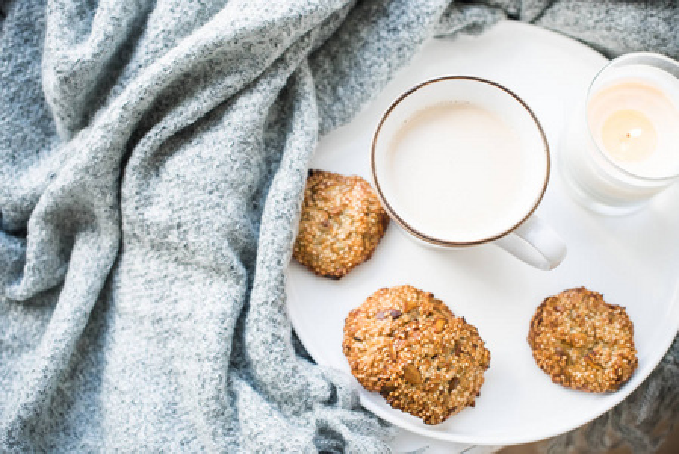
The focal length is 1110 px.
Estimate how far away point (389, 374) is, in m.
0.592
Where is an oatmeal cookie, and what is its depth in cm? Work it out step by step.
Pixel: (415, 353)
Opposite edges: (353, 310), (477, 395)
Span in the image = sqrt((477 - 353)**2 + (395 - 310)**2) = 150 px
True span ~ 8.0 cm
Depth = focal length * true span / span in the image = 1110 * 8.0 / 150 = 59.2 cm
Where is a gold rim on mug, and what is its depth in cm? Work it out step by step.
Pixel: (439, 239)
Opposite edges: (381, 202), (540, 124)
Span in the image = sqrt((540 - 381)**2 + (202 - 124)**2) = 177 px
True span ~ 9.2 cm
Depth = focal length * true span / span in the image = 1110 * 9.2 / 177 = 57.7 cm
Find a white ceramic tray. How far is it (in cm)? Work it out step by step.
Pixel: (496, 273)
Opposite edges: (499, 24), (511, 442)
Span in the image = sqrt((511 - 499)**2 + (442 - 24)**2) = 418 px
True span ~ 23.4 cm
Depth = focal length * true span / span in the image = 1110 * 23.4 / 418 = 62.1 cm
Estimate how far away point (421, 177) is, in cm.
60.1
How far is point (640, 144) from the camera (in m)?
0.613
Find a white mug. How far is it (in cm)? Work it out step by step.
Pixel: (466, 168)
Opposite edges: (393, 102), (561, 259)
Span in the image = sqrt((561 - 393)**2 + (259 - 102)**2) = 230 px
True span ~ 12.4 cm
Depth = focal length * true span / span in the image = 1110 * 12.4 / 230 = 59.8 cm
